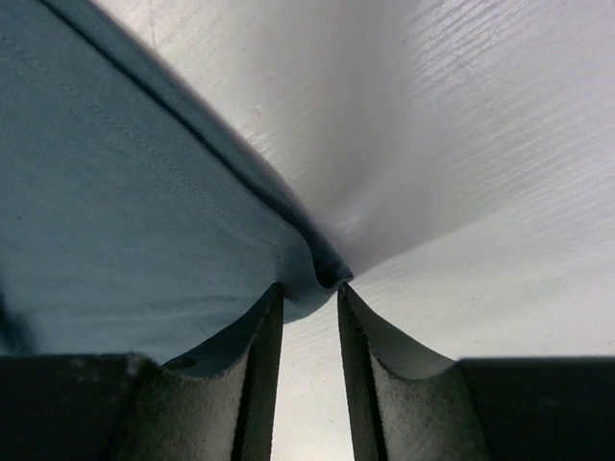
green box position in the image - no green box visible
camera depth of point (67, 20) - 89mm
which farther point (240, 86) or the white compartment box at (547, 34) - can't see any white compartment box
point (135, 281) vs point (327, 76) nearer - point (327, 76)
